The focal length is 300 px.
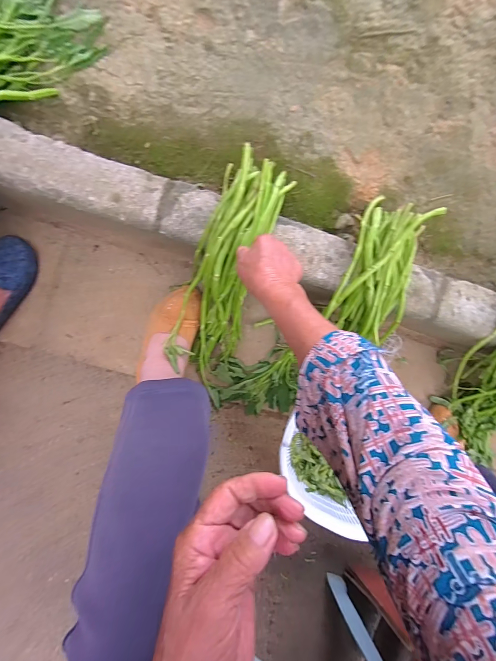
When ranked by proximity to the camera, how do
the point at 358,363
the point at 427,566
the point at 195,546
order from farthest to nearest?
the point at 358,363 → the point at 195,546 → the point at 427,566

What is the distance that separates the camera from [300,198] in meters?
0.54

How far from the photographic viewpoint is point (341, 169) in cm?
56.8

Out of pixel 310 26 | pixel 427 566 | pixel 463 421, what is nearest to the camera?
pixel 427 566

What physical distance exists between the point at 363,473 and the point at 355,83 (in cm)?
69.5

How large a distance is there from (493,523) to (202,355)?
1.563 feet

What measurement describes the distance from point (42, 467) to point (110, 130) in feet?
2.04

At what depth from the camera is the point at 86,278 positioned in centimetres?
58.8

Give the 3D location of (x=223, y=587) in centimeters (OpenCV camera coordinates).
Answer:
(-1.4, 14.6, 17.2)

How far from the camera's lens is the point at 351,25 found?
60.4 cm

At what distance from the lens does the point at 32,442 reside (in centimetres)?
57.3

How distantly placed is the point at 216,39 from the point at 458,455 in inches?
28.17

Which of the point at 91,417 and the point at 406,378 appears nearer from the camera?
the point at 91,417

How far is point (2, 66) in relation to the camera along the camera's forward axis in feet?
1.54

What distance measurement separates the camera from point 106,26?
1.688 ft

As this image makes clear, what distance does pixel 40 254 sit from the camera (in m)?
0.58

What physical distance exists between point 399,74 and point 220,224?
0.50 meters

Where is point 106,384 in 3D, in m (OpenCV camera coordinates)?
(-0.279, 0.107, 0.597)

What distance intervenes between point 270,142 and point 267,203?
17.3 centimetres

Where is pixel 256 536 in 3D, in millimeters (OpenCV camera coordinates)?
(5, 131, 191)

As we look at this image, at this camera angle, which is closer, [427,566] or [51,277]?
[427,566]

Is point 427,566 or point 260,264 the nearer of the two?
point 427,566

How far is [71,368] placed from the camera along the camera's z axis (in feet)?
1.93
